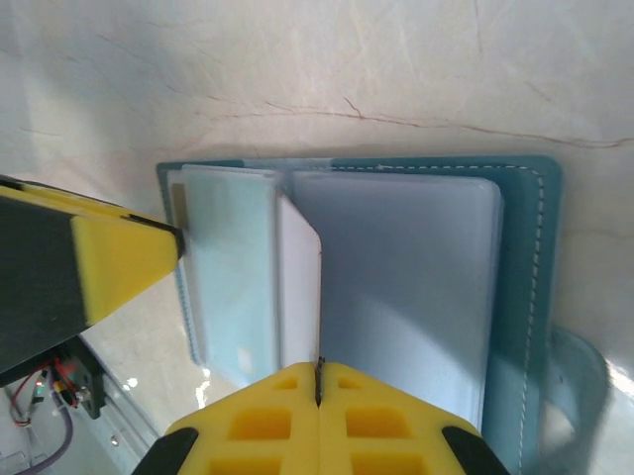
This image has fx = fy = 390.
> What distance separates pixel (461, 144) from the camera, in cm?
9.6 centimetres
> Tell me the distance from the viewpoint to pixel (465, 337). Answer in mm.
98 millimetres
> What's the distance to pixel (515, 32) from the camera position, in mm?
82 millimetres
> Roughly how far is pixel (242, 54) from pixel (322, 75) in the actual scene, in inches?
1.4 inches
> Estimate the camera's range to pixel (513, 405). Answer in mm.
102 millimetres
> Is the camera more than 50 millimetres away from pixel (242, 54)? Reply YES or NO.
YES
